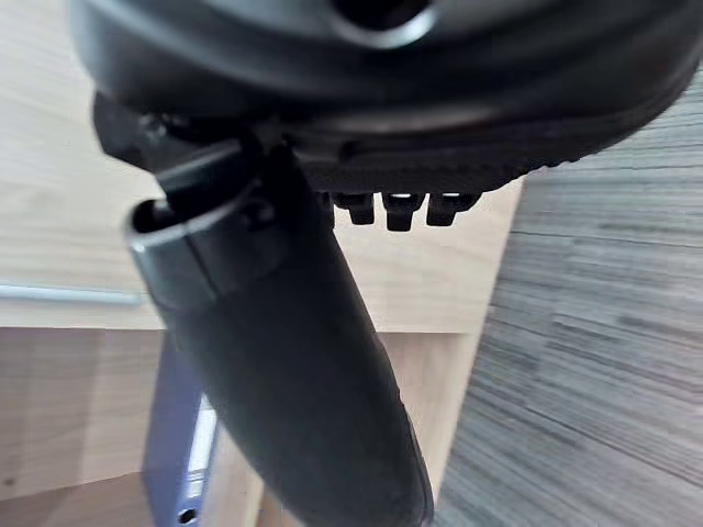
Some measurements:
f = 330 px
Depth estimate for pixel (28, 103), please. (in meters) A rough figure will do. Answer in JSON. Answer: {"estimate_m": 0.20}
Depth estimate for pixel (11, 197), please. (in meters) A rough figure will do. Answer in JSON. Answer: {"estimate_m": 0.20}
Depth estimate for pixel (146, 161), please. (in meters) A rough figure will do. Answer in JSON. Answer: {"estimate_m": 0.05}
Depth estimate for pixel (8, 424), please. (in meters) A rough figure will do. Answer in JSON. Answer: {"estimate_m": 0.51}
